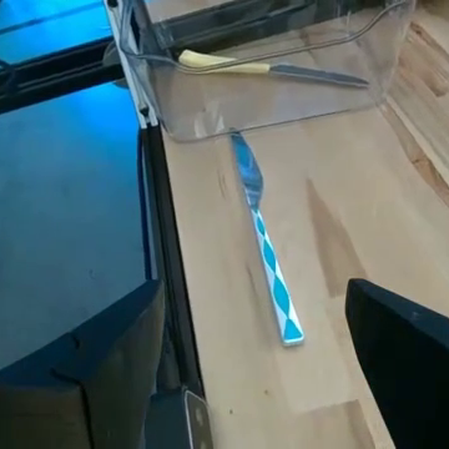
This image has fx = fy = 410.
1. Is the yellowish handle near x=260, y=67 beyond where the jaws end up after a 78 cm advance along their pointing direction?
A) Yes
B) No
B
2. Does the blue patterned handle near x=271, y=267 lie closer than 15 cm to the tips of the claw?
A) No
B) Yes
A
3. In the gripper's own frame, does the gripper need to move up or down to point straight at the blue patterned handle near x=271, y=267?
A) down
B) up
A
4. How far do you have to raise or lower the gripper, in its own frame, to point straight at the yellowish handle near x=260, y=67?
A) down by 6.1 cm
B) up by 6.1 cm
B
